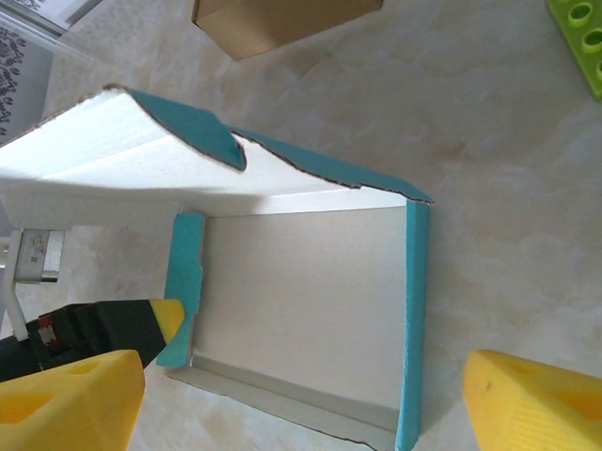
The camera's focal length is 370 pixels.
**Question:** In the image seen by the wrist camera, must the arm shift upward or downward to aim at the green toy brick at [578, 18]?
**Answer:** Up, in the camera frame.

**Question:** The brown cardboard box at [245, 27] - up or down from the tool axis in the wrist image?
**Answer:** Up, in its own frame.

**Question:** Left/right offset of the paper box at [308, 324] with respect to the end effector?
**Answer:** Probably 5 mm to the right.

**Question:** Relative to the gripper, is the brown cardboard box at [245, 27] on the left?
**Answer:** yes

**Question:** Camera view: the green toy brick at [578, 18] left or right of the gripper?
**Answer:** The answer is right.

**Question:** What distance separates the brown cardboard box at [245, 27] from the camera?
**Answer:** Approximately 299 mm.

